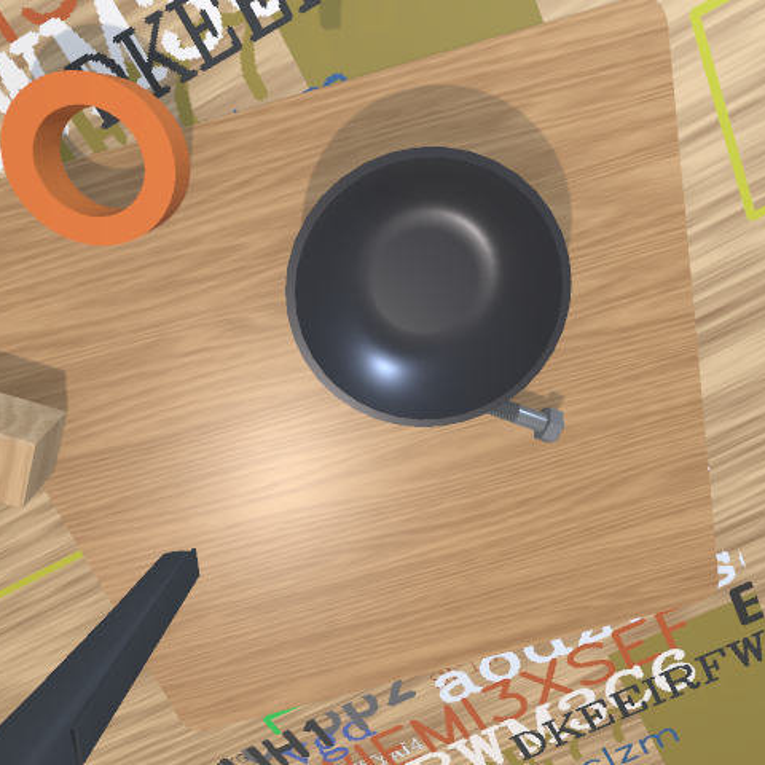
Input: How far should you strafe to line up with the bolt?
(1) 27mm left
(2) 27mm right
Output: 2
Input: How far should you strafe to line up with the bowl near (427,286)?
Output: 14mm left
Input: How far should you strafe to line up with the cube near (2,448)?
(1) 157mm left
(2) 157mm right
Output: 1
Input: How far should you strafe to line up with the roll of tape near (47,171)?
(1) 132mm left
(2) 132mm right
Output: 1
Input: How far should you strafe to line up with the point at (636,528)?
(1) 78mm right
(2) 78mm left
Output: 1
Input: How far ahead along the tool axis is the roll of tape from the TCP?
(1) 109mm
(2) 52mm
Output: 1
